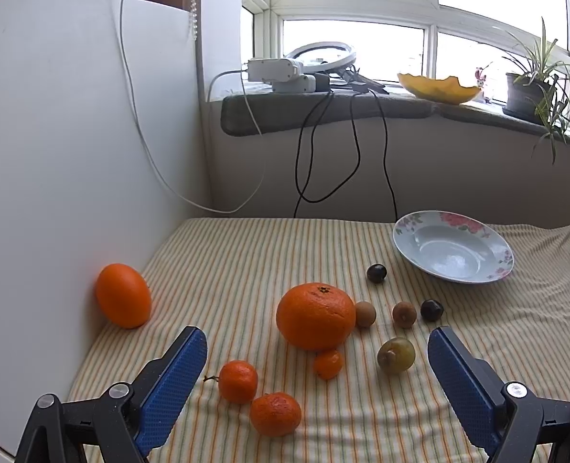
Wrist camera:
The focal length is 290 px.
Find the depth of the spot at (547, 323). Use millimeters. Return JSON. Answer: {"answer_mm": 236}
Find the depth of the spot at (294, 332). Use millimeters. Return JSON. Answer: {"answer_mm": 246}
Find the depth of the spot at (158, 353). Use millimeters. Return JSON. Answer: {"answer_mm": 263}
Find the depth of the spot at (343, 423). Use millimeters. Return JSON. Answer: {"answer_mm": 192}
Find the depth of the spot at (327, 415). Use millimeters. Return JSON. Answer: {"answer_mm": 200}
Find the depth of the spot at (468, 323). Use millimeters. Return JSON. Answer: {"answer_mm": 268}
